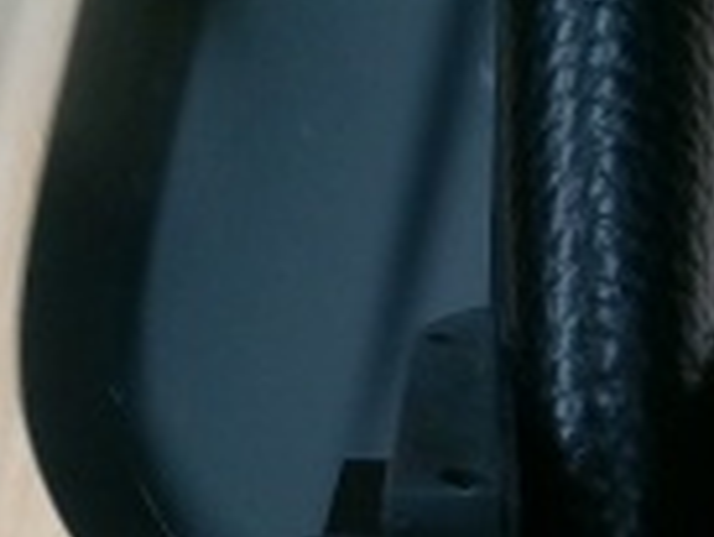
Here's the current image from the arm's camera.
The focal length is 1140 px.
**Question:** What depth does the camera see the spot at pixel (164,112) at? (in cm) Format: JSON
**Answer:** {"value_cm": 30.0}

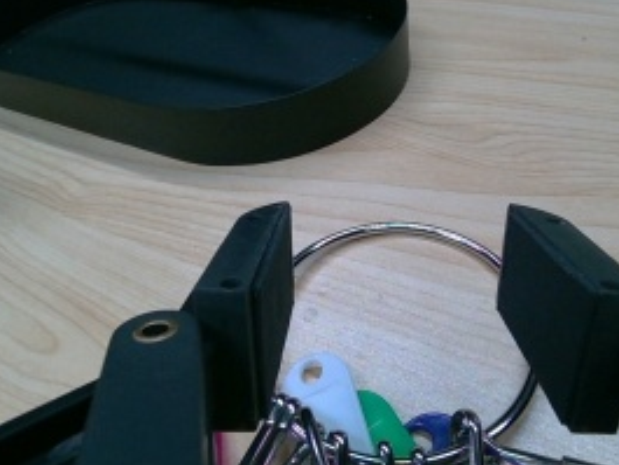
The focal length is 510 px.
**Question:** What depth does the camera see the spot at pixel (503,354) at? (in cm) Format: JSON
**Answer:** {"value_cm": 14.3}

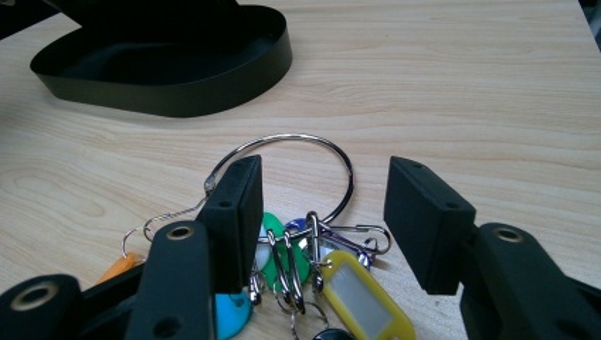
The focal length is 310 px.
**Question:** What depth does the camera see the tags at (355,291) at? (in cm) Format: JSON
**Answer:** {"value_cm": 12.1}

